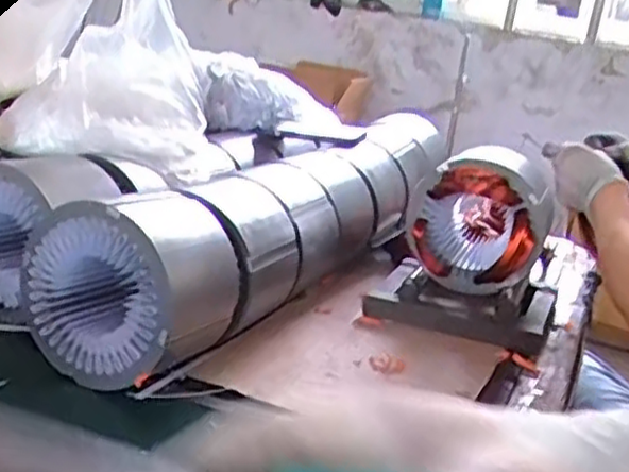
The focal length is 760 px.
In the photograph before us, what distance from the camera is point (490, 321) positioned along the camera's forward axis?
0.869 metres

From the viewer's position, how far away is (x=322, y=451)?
225 mm

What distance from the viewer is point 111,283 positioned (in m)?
0.621

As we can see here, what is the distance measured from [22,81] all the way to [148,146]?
247 millimetres

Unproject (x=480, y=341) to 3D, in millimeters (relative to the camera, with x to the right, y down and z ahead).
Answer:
(179, 114, 816)

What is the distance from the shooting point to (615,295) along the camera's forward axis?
3.410 ft

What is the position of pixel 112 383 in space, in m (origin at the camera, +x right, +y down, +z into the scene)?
(-0.169, 0.123, 0.638)

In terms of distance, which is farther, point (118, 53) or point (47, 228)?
point (118, 53)

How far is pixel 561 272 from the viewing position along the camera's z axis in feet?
3.823

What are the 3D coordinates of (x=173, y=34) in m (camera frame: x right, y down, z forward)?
(-0.189, -0.270, 1.022)

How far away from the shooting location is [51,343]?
65.9 cm

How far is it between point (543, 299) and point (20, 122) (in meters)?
0.668

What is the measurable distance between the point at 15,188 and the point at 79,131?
147mm

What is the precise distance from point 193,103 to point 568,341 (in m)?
0.572

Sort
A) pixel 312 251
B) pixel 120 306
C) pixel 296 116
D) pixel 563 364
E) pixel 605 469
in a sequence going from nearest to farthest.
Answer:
1. pixel 605 469
2. pixel 120 306
3. pixel 563 364
4. pixel 312 251
5. pixel 296 116

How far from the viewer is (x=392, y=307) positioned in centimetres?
88.3

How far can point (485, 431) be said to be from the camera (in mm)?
228

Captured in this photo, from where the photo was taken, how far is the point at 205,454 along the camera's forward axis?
223 mm

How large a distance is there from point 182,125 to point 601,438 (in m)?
0.819

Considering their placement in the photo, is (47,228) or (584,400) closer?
(47,228)

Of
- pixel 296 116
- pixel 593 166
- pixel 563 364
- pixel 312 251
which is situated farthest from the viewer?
pixel 296 116

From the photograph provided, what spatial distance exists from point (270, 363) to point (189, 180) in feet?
0.947
